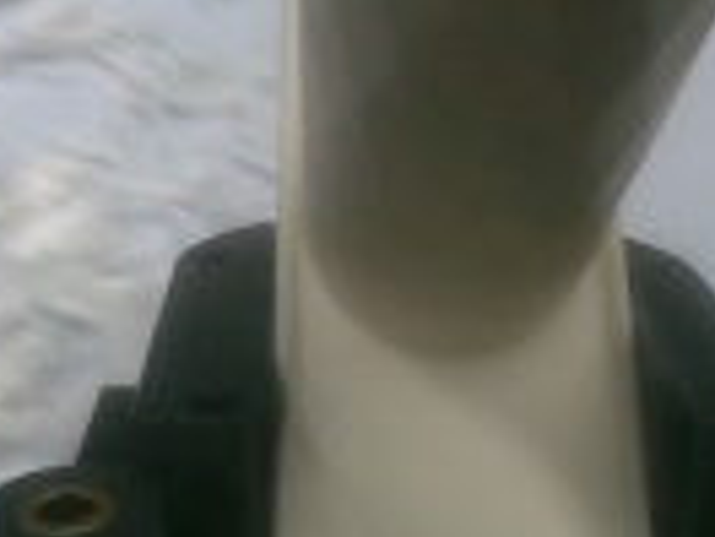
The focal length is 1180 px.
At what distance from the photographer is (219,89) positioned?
1.018 ft

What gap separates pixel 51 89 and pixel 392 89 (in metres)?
0.241

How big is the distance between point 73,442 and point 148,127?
0.092m

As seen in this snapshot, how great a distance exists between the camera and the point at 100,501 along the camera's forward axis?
0.239ft

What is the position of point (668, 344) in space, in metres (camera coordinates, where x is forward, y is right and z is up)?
(0.089, 0.023, -0.006)

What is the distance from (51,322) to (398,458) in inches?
7.27

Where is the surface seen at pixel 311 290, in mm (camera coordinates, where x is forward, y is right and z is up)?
(95, -4, -2)

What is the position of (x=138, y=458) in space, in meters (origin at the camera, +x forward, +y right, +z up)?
(0.079, -0.015, -0.013)

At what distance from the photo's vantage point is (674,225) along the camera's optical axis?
30.7cm

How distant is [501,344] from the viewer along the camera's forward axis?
0.092 meters

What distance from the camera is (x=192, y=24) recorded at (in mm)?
325

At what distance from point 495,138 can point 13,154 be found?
22.8 centimetres

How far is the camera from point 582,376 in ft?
0.297

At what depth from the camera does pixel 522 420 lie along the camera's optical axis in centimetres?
8.8

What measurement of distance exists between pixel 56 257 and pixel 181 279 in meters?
0.176

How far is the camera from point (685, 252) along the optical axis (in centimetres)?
30.1

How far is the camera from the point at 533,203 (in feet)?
0.277
